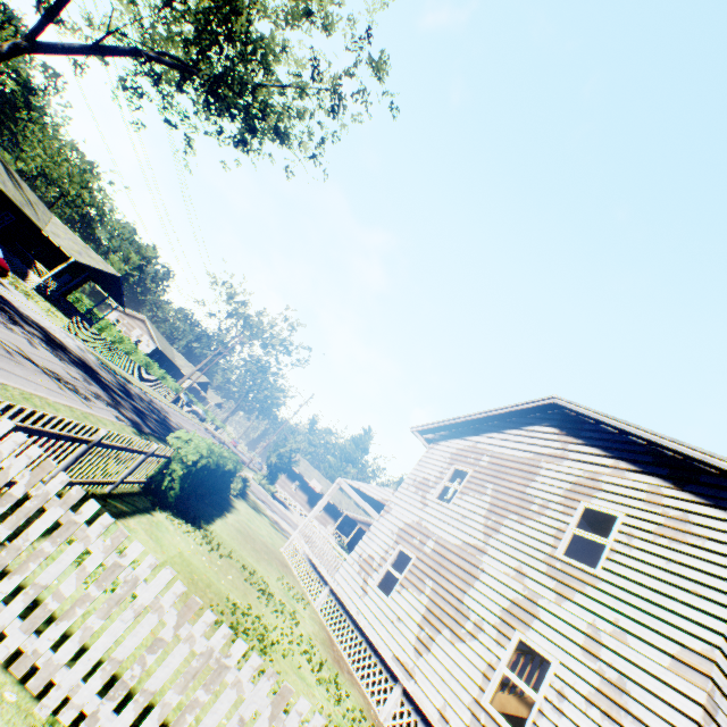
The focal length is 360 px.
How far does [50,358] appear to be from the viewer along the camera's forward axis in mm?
14578

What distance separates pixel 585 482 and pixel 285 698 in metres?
9.28

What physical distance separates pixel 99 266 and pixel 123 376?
659 inches

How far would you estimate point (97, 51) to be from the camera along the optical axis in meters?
16.8

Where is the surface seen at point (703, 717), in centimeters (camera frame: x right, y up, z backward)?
(530, -552, -567)

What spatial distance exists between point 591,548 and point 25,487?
49.4 feet

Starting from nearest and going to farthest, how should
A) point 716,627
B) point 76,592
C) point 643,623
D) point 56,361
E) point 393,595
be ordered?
point 76,592
point 716,627
point 643,623
point 393,595
point 56,361

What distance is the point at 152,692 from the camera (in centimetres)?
315

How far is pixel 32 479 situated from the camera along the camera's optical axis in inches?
135

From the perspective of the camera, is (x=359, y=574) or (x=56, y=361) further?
(x=56, y=361)

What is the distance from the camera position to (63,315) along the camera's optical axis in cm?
3525

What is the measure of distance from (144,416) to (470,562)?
18892 millimetres

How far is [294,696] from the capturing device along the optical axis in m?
6.48

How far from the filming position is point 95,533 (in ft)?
11.2

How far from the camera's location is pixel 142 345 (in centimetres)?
6088

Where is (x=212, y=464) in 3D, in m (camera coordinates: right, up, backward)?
(-4.53, -3.03, -10.95)

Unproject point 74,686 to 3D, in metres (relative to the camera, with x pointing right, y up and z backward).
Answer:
(-2.45, -2.74, -3.08)

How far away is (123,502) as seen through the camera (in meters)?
7.94

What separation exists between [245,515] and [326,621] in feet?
25.2

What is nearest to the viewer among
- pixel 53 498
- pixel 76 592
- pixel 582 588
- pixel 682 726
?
pixel 53 498

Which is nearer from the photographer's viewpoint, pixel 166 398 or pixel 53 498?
pixel 53 498

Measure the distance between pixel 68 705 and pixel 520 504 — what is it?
1040cm

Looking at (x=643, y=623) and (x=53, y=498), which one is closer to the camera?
(x=53, y=498)
